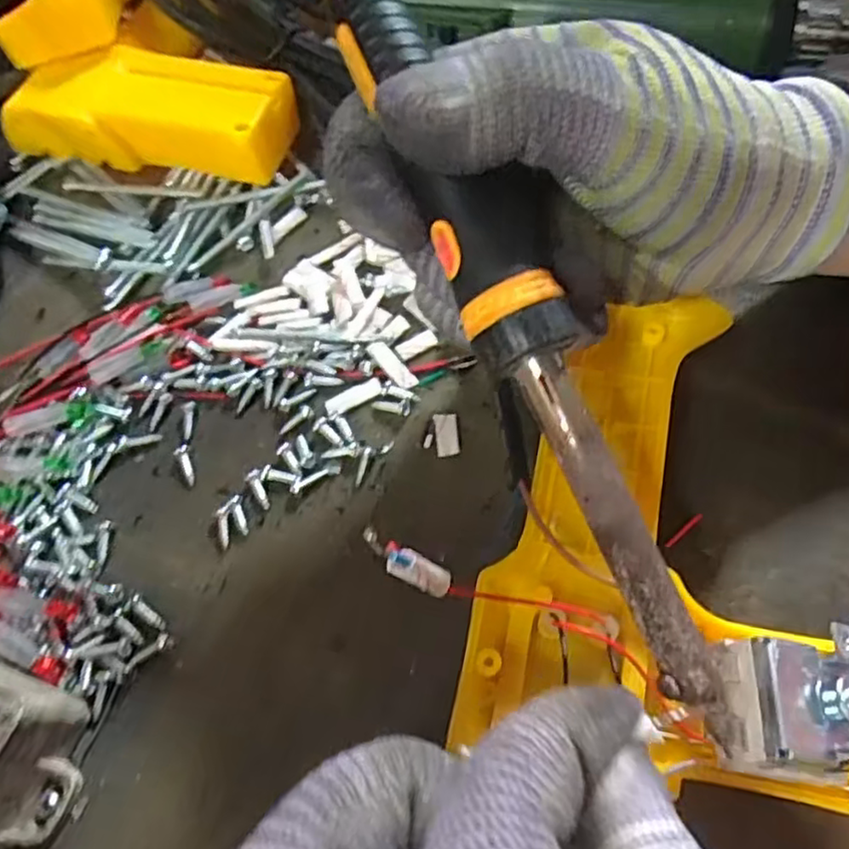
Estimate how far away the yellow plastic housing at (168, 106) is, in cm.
29.0
